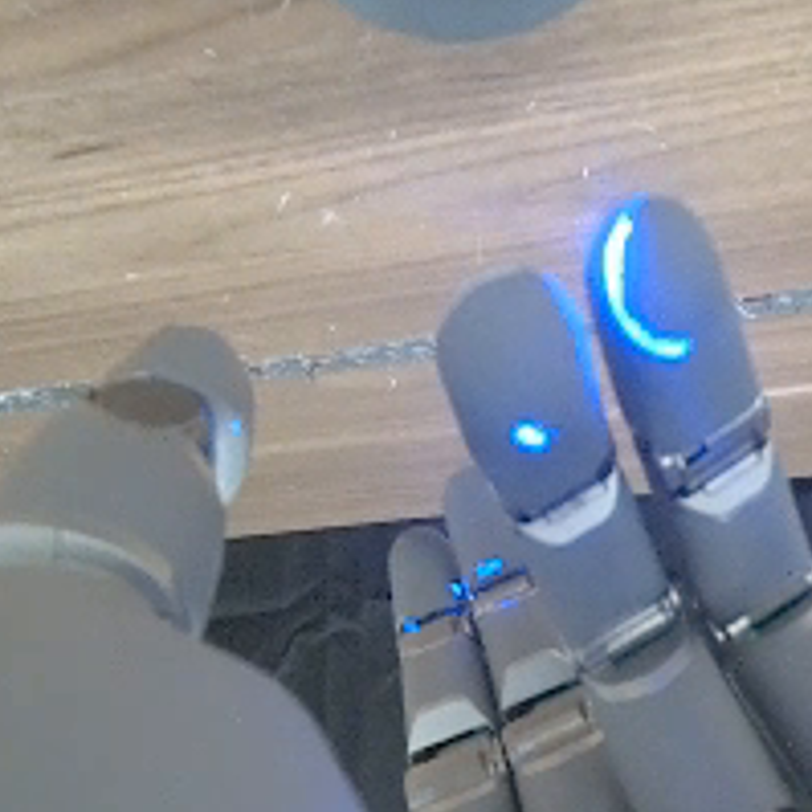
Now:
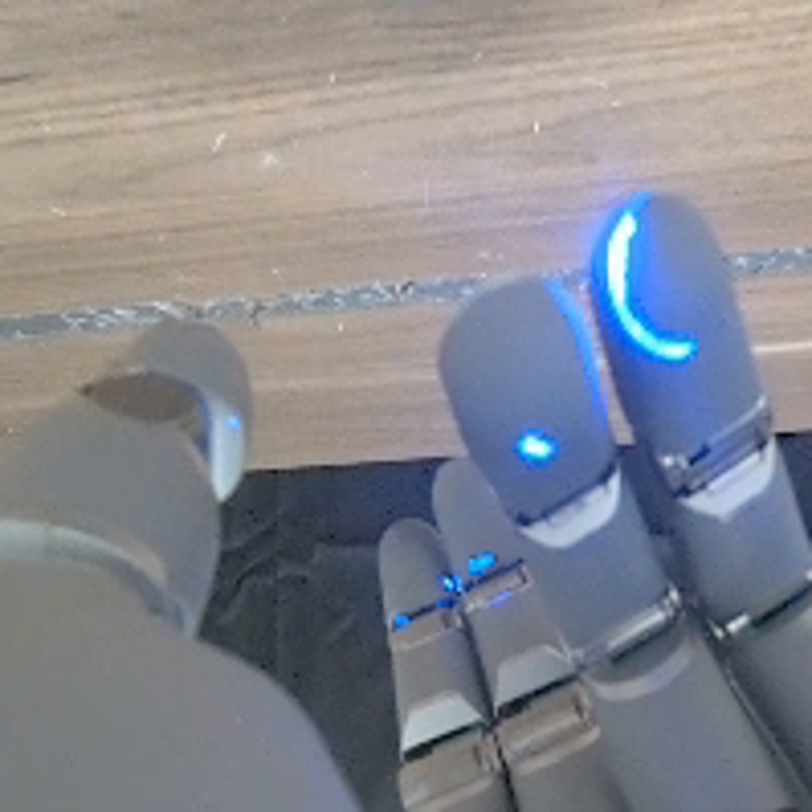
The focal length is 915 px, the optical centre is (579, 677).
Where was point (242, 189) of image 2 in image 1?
[304, 247]
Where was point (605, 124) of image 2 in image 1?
[652, 167]
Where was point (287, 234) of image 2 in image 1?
[345, 290]
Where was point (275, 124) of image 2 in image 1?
[337, 181]
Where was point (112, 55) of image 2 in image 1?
[187, 120]
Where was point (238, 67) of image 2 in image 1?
[304, 126]
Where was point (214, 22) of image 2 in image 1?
[283, 84]
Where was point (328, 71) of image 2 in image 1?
[388, 126]
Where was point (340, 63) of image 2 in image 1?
[400, 118]
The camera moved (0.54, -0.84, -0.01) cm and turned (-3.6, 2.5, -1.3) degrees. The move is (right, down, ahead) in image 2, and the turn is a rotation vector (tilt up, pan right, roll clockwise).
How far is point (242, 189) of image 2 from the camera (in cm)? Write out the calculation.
In image 1: (304, 247)
Lens distortion: small, but non-square pixels can throw off triangulation
Depth ~ 25.8 cm
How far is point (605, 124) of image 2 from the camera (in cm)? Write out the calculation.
In image 1: (652, 167)
Lens distortion: small, but non-square pixels can throw off triangulation
Depth ~ 23.8 cm
